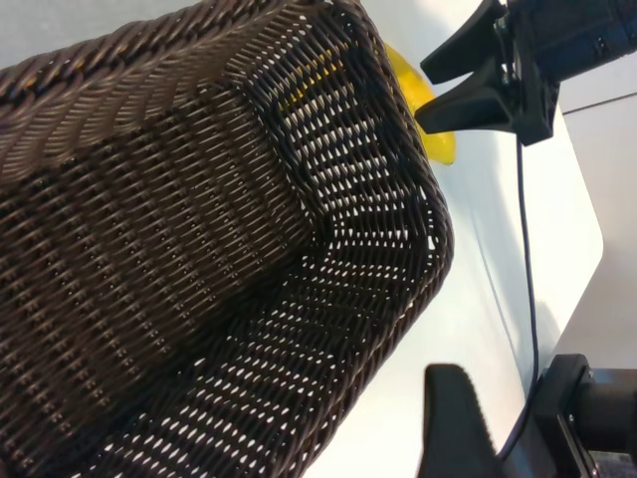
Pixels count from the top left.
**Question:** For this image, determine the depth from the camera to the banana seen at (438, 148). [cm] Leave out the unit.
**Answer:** 43.8

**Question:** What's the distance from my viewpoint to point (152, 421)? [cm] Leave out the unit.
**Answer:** 23.1

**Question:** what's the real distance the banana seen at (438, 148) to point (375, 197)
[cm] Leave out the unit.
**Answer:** 17.4

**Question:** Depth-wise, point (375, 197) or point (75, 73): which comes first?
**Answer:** point (75, 73)

